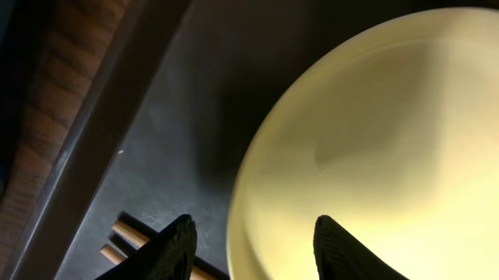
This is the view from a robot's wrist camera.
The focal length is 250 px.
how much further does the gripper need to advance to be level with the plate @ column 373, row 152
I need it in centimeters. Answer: 4.1 cm in the pointing direction.
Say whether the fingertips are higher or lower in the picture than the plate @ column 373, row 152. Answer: The fingertips are lower in the picture.
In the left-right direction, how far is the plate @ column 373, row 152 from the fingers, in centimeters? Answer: Around 6.2 cm to the right.
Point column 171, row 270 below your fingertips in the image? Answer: Yes.
